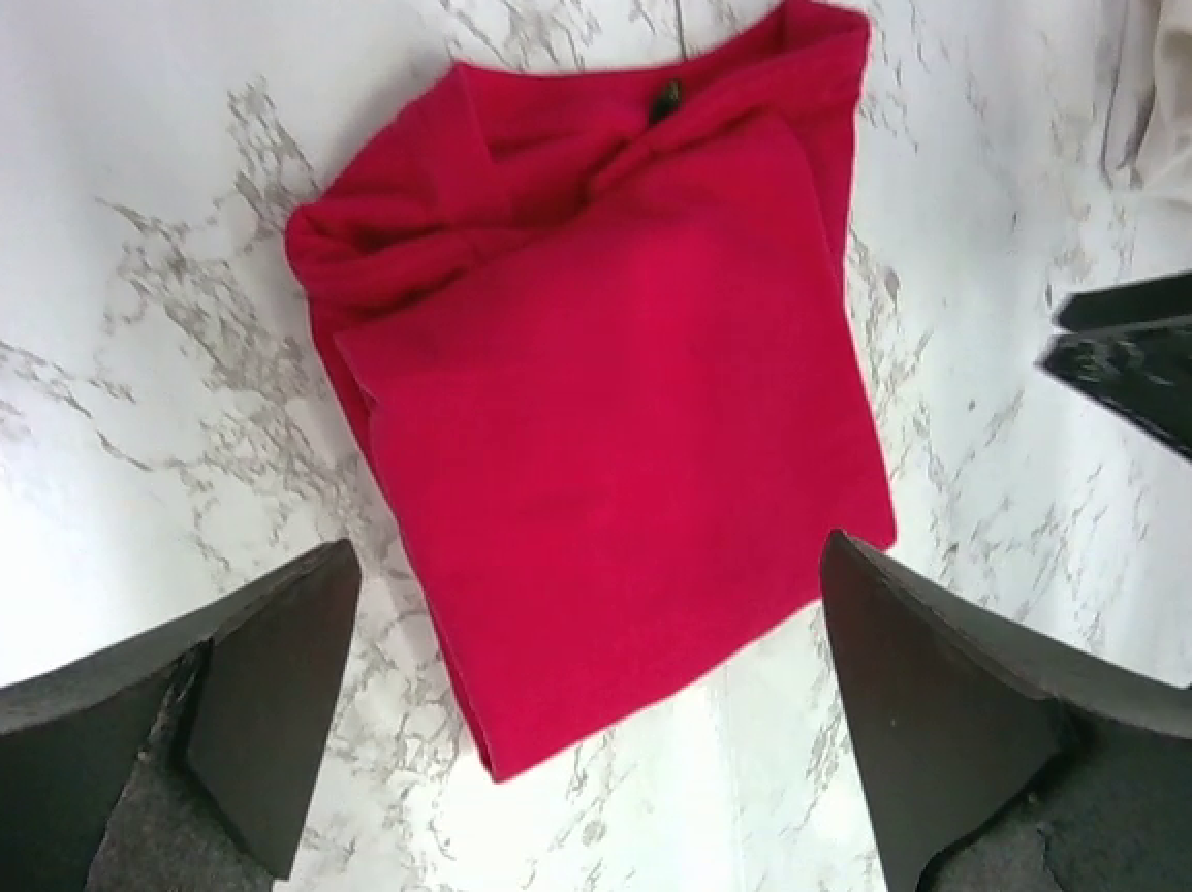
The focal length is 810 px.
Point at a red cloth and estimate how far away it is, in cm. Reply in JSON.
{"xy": [579, 327], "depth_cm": 25.1}
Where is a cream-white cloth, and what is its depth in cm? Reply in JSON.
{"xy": [1176, 108], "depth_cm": 40.3}
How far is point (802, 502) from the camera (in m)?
0.34
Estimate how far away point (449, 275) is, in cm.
24.1
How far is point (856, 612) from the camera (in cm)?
12.8
